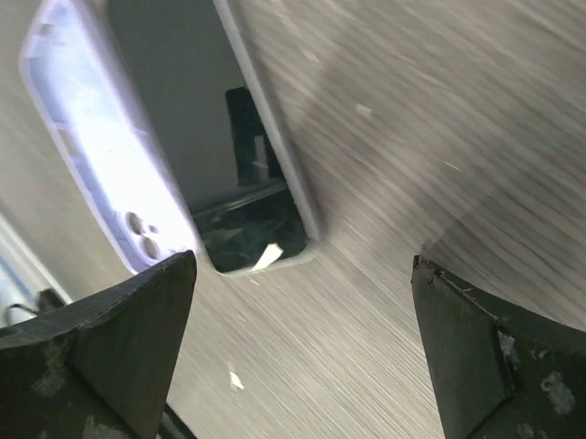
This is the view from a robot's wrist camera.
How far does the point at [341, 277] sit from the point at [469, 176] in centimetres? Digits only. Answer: 7.1
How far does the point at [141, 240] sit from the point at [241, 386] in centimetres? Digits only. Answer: 11.1
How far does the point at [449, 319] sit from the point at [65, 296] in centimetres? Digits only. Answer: 35.7
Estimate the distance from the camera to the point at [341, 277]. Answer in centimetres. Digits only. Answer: 17.4
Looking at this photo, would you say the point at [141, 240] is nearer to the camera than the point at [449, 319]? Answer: Nope
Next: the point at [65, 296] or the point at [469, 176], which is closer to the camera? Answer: point at [469, 176]
